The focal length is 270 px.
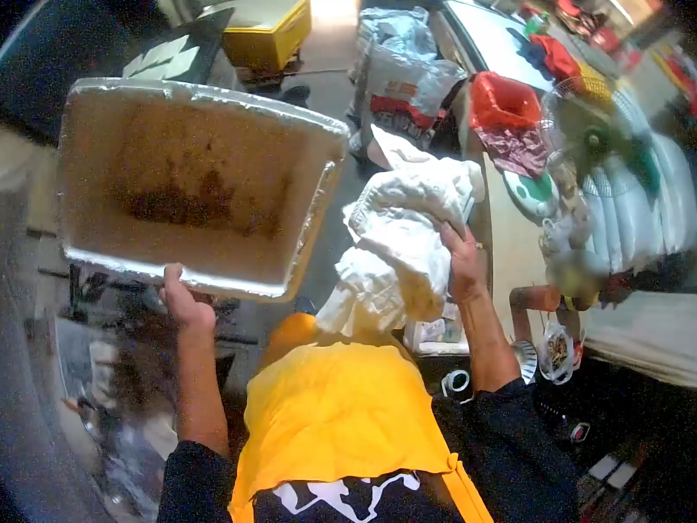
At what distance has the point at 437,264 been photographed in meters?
0.408

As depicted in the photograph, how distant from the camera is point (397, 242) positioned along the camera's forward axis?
40.3cm

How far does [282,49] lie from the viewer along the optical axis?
102.0 cm

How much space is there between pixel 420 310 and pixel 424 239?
0.419 feet

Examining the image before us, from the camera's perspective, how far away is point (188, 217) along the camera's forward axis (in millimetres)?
478

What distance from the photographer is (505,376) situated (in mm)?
346

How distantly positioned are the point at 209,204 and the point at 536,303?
0.975 meters

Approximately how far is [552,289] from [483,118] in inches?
24.84

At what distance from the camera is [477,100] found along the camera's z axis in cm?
74.7

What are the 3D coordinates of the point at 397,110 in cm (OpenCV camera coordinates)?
(20.1, -62.3, 96.5)

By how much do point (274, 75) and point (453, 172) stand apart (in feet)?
4.106

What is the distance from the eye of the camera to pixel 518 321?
0.717 metres

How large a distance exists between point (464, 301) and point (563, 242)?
62.0 centimetres

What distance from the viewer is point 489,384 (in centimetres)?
35.7

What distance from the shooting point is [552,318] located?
0.698 m

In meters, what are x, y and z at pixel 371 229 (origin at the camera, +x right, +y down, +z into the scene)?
(0.034, -0.050, 0.409)

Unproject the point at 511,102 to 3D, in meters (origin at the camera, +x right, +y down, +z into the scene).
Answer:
(0.562, -0.549, 0.677)
